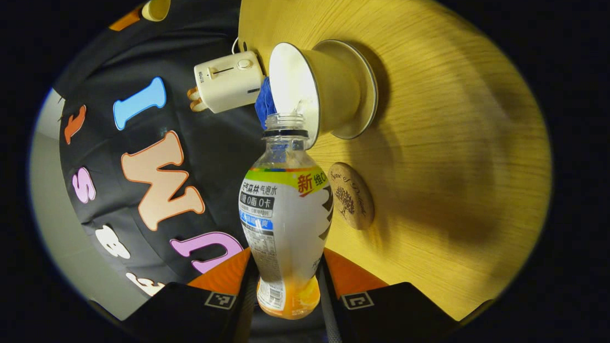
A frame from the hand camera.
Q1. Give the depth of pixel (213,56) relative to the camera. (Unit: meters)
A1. That's 0.455 m.

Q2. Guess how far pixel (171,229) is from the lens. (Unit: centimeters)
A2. Roughly 53.7 cm.

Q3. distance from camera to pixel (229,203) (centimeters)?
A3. Estimated at 61.1 cm.

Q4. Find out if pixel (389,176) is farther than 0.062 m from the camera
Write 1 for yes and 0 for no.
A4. 1

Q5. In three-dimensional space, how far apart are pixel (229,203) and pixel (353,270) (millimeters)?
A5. Approximately 611 mm.

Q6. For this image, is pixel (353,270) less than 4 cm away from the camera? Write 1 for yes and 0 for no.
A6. 0

